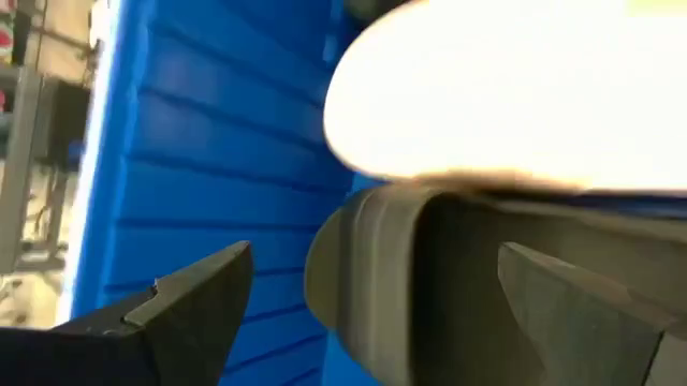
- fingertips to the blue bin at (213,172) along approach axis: 9.4 centimetres.
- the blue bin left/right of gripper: Left.
